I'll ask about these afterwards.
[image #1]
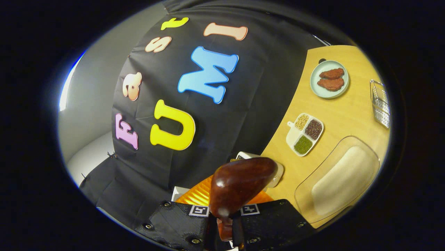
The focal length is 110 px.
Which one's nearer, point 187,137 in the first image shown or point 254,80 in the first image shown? Point 254,80 in the first image shown
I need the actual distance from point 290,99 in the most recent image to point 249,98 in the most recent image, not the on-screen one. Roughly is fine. 27 centimetres
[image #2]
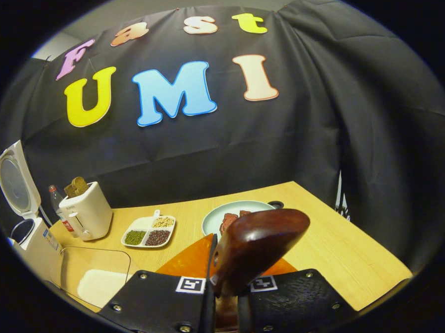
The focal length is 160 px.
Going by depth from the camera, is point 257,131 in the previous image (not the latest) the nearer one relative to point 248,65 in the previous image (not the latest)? No
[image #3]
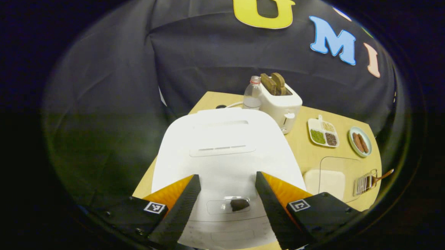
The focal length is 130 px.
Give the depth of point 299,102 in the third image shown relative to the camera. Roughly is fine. 35 centimetres
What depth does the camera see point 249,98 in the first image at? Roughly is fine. 60 centimetres
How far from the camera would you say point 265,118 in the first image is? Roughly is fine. 63 centimetres
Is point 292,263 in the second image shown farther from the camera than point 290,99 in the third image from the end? No
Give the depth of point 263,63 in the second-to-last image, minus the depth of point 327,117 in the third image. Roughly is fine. 8 centimetres
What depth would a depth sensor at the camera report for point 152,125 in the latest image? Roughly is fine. 78 centimetres
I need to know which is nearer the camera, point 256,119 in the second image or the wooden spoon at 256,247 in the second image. The wooden spoon at 256,247 in the second image
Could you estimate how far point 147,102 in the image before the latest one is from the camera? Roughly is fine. 57 centimetres
